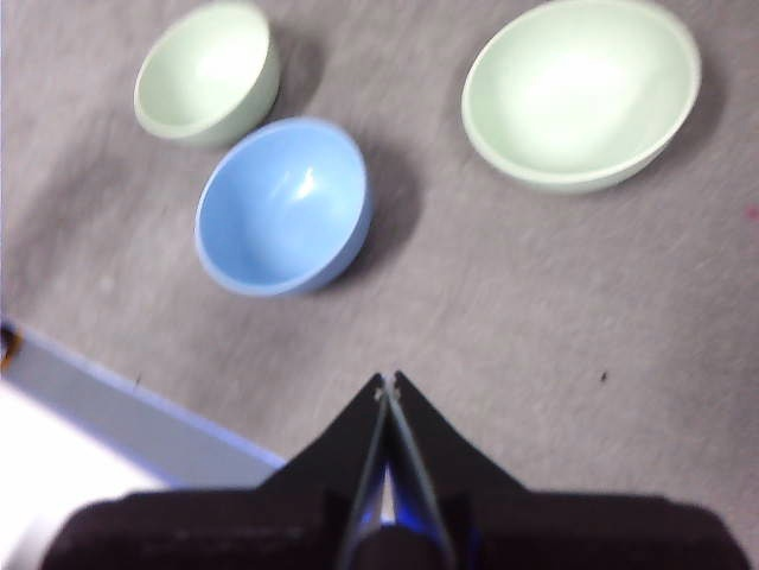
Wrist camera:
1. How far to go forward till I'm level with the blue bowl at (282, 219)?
About 31.7 centimetres.
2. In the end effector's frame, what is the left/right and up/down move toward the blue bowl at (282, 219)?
Left by 8.7 centimetres, down by 3.8 centimetres.
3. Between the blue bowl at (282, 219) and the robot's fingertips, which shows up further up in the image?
The blue bowl at (282, 219).
